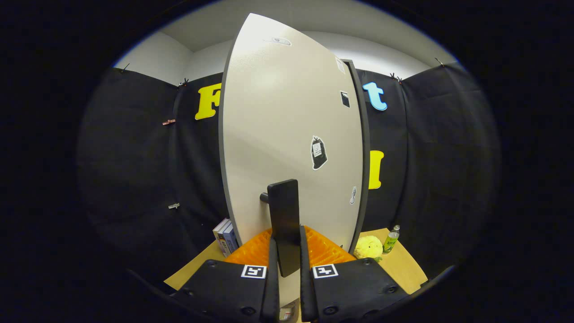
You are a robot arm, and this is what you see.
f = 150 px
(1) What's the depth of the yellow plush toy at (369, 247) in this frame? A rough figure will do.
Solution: Around 496 millimeters
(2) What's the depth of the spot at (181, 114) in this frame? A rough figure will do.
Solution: Around 718 millimeters
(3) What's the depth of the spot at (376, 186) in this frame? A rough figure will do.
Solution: Around 875 millimeters
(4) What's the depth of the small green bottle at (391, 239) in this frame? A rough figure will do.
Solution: Around 465 millimeters
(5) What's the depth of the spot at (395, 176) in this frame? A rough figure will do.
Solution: Around 859 millimeters
